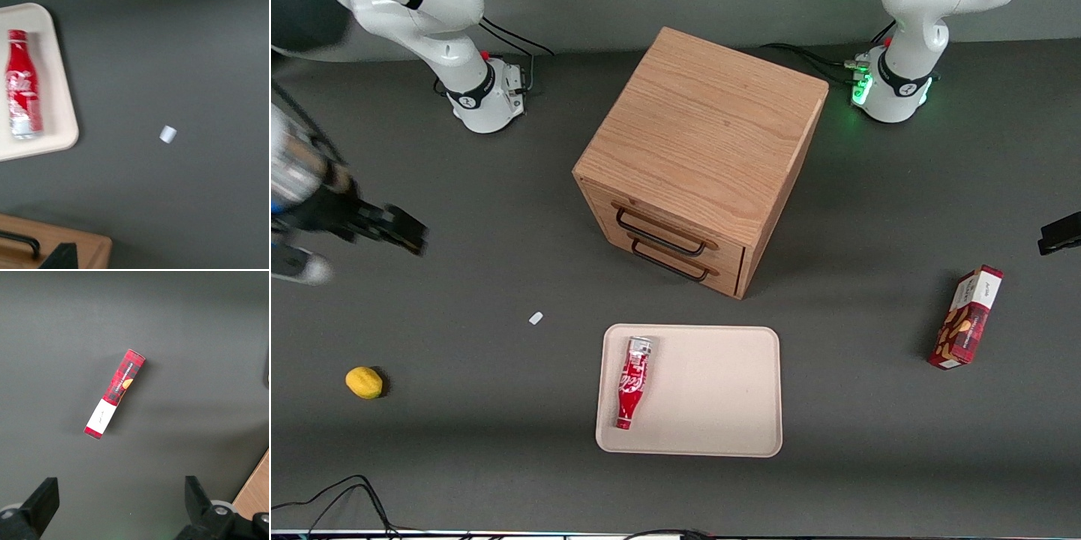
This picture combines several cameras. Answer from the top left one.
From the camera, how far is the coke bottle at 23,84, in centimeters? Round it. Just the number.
64

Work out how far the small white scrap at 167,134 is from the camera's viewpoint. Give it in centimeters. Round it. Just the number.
65

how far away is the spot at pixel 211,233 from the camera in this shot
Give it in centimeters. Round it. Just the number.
66

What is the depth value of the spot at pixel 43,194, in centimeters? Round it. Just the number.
70

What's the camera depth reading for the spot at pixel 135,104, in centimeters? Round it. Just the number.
65

